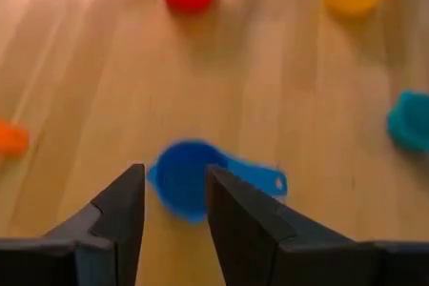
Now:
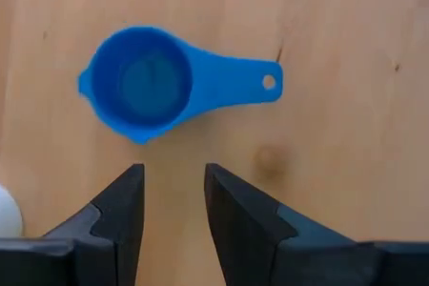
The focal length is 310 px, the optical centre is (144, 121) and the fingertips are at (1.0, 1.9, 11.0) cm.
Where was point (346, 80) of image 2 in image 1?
[325, 188]
